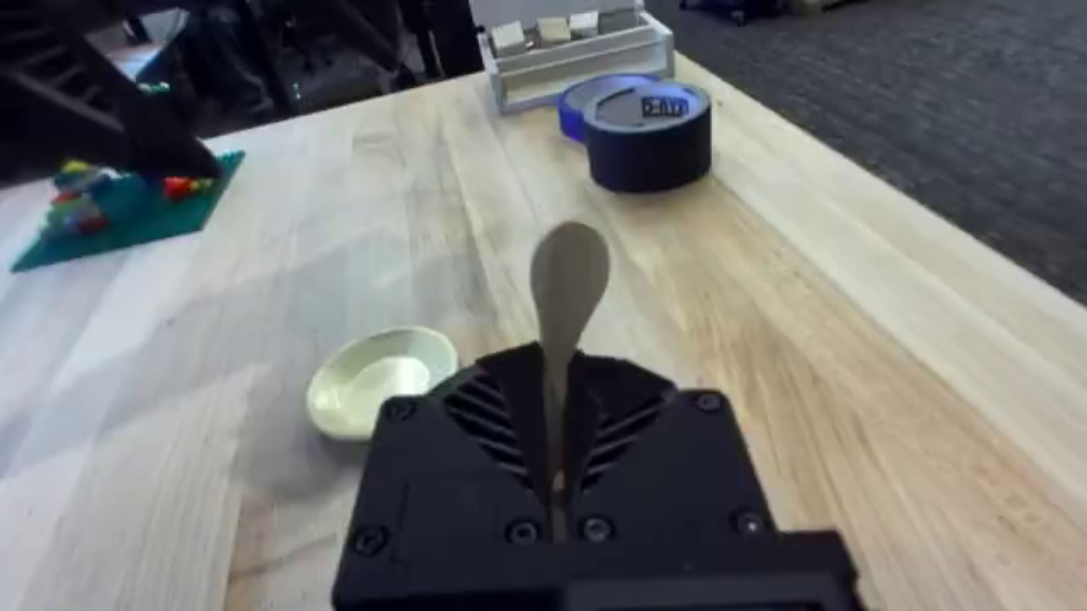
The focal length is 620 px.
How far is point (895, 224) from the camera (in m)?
0.369
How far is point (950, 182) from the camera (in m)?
1.911
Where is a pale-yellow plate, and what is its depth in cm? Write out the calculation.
Pixel: (377, 377)
Opposite edges: (315, 424), (434, 331)
Size in pixels = √((434 - 315)² + (424 - 331)²) = 151 px
Actual size ≈ 7.7 cm
Depth = focal length × actual size / size in pixels = 620 × 7.7 / 151 = 31.6 cm
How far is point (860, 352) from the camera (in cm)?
29.6
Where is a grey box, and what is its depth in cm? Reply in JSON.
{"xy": [573, 50], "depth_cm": 61.7}
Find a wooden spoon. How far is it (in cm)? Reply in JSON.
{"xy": [566, 302], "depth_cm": 17.4}
